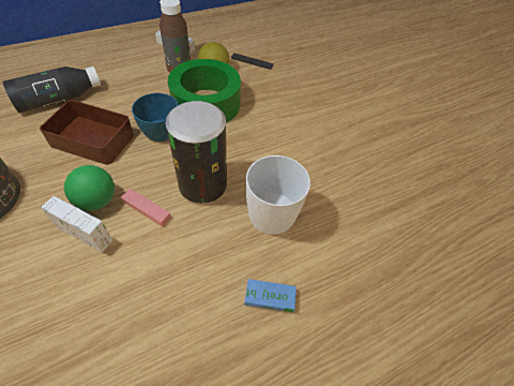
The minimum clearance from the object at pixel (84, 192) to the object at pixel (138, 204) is 0.01 m.
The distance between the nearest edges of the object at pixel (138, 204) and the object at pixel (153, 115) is 0.09 m.
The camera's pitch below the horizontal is 53°.
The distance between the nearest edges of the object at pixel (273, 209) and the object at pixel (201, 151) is 0.03 m.
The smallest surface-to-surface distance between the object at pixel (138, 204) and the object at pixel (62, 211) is 0.05 m.
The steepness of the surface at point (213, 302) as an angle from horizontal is 0°.
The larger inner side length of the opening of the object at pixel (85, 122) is 0.10 m.
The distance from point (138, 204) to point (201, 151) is 0.13 m.
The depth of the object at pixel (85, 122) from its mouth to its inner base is 0.03 m.
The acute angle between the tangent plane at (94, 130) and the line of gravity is 90°.
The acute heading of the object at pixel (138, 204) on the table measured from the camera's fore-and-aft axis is 63°.
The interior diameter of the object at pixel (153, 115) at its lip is 0.06 m.
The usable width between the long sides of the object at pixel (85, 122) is 0.07 m.
